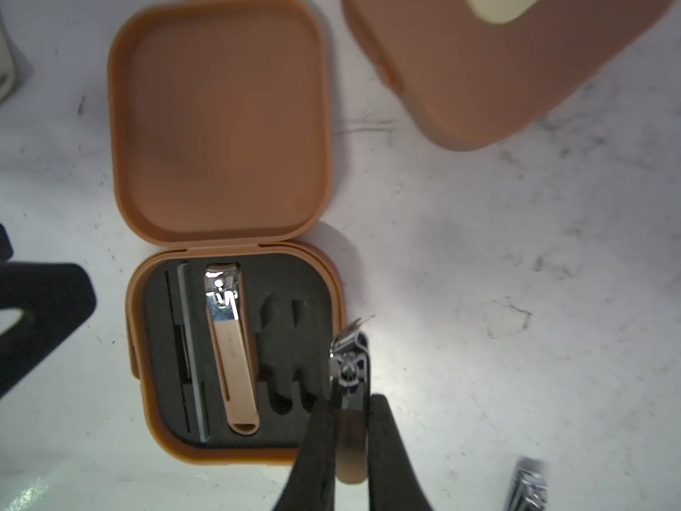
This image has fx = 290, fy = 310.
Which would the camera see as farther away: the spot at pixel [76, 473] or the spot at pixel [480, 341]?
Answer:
spot at pixel [76, 473]
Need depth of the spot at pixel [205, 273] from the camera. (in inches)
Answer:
5.6
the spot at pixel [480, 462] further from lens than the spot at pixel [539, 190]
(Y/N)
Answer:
Y
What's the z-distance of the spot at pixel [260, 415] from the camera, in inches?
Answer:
6.1
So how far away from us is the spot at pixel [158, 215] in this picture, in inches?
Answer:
5.8
